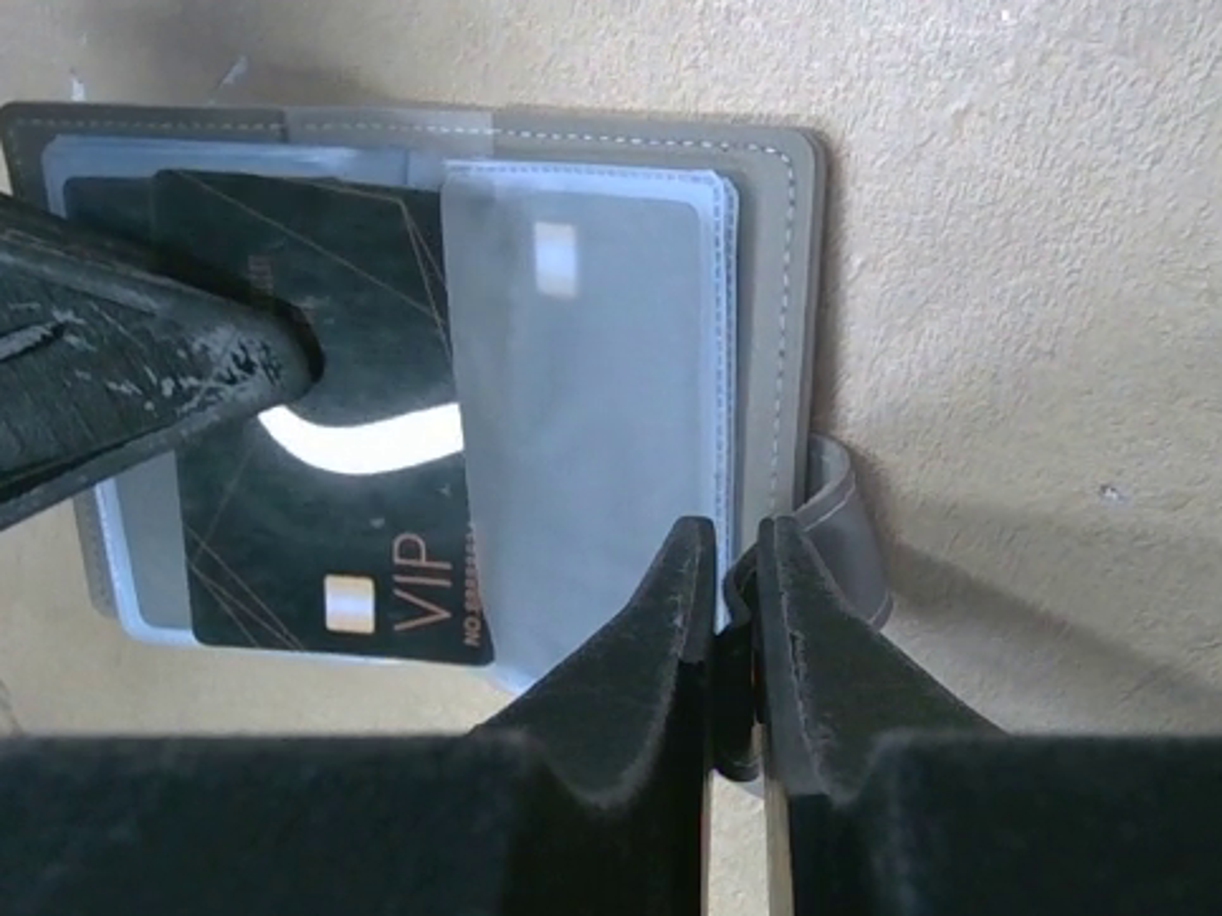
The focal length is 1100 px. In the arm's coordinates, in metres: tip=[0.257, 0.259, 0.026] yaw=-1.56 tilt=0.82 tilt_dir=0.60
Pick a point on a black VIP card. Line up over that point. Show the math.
Black VIP card: pixel (322, 489)
Going straight down, the gripper lands at: (799, 503)
Gap right in the image: about -0.084 m
Gap up in the image: about -0.006 m
Image right, in the arm's axes = (cos(yaw), sin(yaw)) = (cos(-1.56), sin(-1.56)) = (0.011, -1.000)
Image up, in the arm's axes = (-sin(yaw), cos(yaw)) = (1.000, 0.011)
Move = gap right * image right + gap up * image up = -0.084 * (0.011, -1.000) + (-0.006) * (1.000, 0.011) = (-0.007, 0.084) m
Goal = tip + move = (0.257, 0.259) + (-0.007, 0.084) = (0.250, 0.343) m
Length of the move = sqrt((-0.007)^2 + 0.084^2) = 0.084 m
Already lined up (within 0.02 m)? 0.084 >= 0.02, so no
